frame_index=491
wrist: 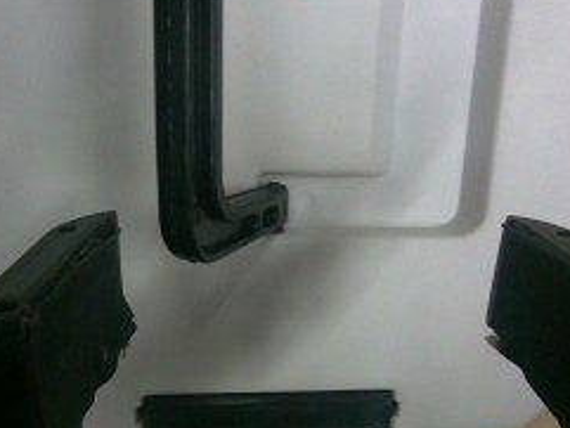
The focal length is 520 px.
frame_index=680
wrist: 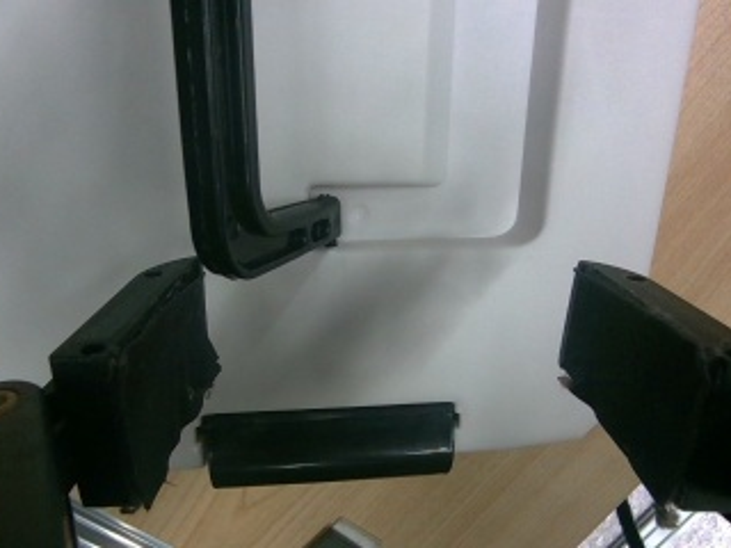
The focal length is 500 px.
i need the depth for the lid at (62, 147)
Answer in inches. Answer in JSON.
{"value_in": 4.2}
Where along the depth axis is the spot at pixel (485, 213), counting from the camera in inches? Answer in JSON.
{"value_in": 5.1}
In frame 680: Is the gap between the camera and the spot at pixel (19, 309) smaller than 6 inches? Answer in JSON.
{"value": true}
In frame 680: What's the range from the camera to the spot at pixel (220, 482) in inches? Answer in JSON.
{"value_in": 5.2}
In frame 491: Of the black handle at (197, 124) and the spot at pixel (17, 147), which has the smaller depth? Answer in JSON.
{"value": "black handle at (197, 124)"}
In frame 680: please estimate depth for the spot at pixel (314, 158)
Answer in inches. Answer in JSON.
{"value_in": 4.6}
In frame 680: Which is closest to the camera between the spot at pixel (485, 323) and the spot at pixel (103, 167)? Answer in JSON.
{"value": "spot at pixel (103, 167)"}
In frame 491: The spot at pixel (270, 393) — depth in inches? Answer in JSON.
{"value_in": 5.5}
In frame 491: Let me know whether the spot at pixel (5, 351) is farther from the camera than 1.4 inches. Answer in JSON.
{"value": true}
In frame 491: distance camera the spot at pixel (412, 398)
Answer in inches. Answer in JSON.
{"value_in": 5.7}
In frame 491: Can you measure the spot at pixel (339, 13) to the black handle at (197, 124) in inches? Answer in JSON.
{"value_in": 2.3}
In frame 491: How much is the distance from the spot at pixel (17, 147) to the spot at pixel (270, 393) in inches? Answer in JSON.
{"value_in": 3.6}
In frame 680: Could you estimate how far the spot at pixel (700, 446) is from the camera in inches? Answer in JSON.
{"value_in": 2.8}
